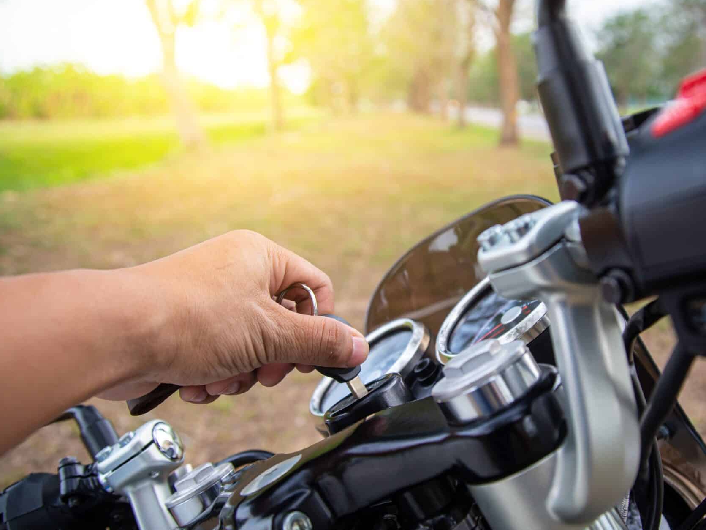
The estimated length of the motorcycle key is eighty-one millimetres.
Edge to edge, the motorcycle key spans thirty-three millimetres.
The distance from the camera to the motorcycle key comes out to five hundred thirty-seven millimetres.
